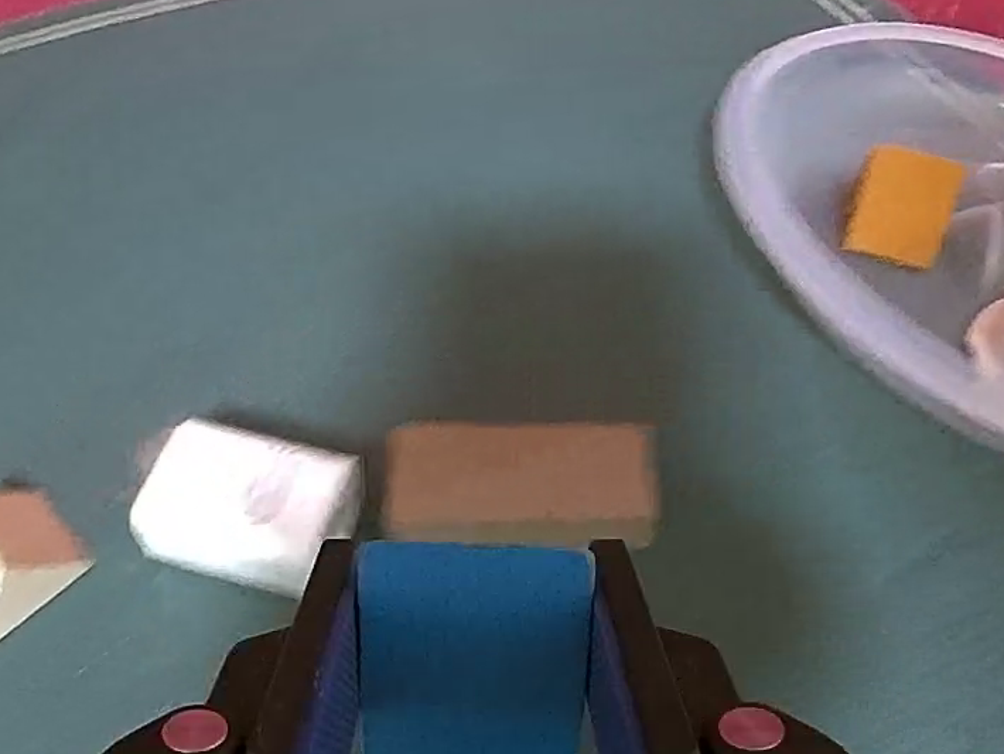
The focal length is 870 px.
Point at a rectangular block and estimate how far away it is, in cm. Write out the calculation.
Position in the image: (463, 481)
Endpoints: (386, 485), (656, 485)
Span in the image = 656 - 386 = 270 px
Real span ≈ 6.1 cm
Depth = focal length · real span / span in the image = 870 · 6.1 / 270 = 19.7 cm
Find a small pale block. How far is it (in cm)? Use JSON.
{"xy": [7, 552], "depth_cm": 17.3}
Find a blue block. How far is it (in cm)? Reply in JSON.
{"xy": [471, 641], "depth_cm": 10.7}
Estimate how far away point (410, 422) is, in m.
0.223
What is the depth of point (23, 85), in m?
0.359
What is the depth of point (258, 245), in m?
0.273
